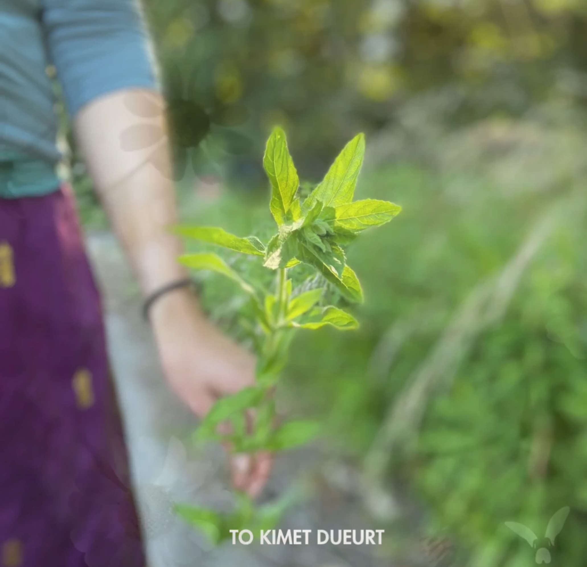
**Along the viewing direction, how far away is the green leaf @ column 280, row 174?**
That's 69.0 cm.

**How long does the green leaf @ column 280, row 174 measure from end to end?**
Roughly 7.2 cm at its longest.

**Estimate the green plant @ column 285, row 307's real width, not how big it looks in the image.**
15.4 cm or so.

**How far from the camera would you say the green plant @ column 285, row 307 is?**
Its depth is about 79.5 cm.

